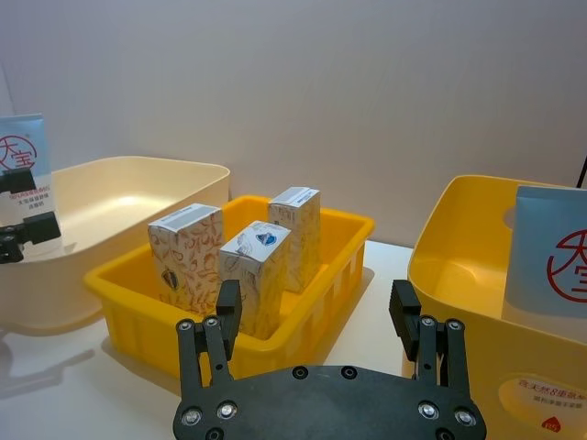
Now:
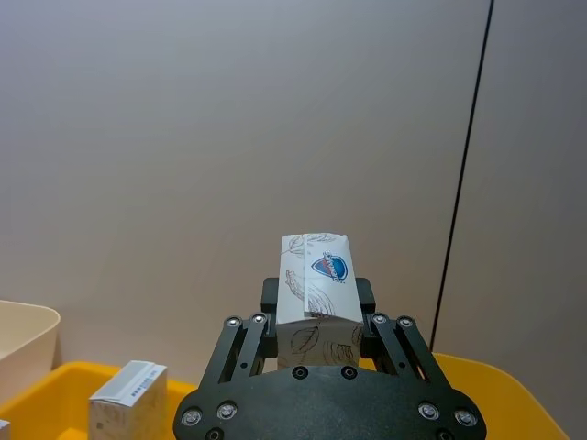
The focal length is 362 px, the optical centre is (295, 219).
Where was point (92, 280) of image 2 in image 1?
[249, 141]
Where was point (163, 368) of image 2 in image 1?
[317, 191]
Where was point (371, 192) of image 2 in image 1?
[518, 20]
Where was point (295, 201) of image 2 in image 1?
[430, 43]
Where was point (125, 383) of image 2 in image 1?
[290, 196]
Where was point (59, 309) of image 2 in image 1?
[227, 166]
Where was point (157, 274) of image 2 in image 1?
[301, 130]
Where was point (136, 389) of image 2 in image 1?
[299, 199]
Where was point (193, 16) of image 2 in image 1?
out of view
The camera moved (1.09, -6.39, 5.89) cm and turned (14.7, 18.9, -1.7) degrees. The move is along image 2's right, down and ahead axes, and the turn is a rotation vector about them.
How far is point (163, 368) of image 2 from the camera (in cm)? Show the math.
Match in image 1: (317, 191)
Lens distortion: small
Corrected for the turn = (317, 191) rotated by (-14.7, -18.9, 1.7) degrees = (193, 285)
Parallax in y = 285 − 368 = -83 px
Pixels from centre = 285 − 219 = 66 px
Depth = (focal length × move down − pixels from centre × move ahead) / parallax = (362 × (-6.39) − 66 × 5.89) / (-83) = (-2313.18 − 388.74) / (-83) = -2701.92 / (-83) = 32.6 cm
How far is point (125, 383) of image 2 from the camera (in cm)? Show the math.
Match in image 1: (290, 196)
Lens distortion: small
Corrected for the turn = (290, 196) rotated by (-14.7, -18.9, 1.7) degrees = (163, 290)
Parallax in y = 290 − 383 = -93 px
Pixels from centre = 290 − 219 = 71 px
Depth = (focal length × move down − pixels from centre × move ahead) / parallax = (362 × (-6.39) − 71 × 5.89) / (-93) = (-2313.18 − 418.19) / (-93) = -2731.37 / (-93) = 29.4 cm
